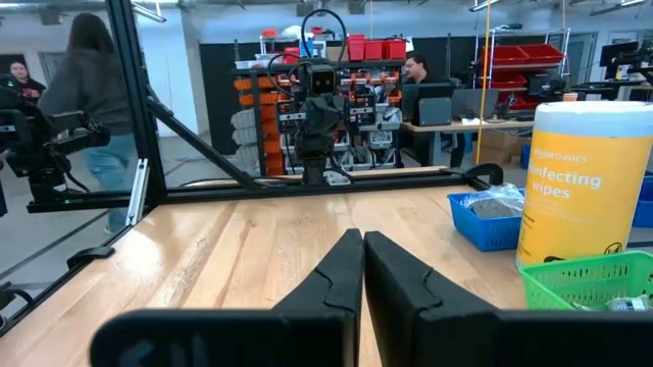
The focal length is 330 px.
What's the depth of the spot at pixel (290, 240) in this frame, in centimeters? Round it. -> 55
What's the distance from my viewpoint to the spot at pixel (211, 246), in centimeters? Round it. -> 54
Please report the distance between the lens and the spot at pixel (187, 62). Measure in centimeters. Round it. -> 420
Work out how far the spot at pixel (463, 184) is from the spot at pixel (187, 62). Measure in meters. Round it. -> 4.31
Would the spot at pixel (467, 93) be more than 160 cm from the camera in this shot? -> yes
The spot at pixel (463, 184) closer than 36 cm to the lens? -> no
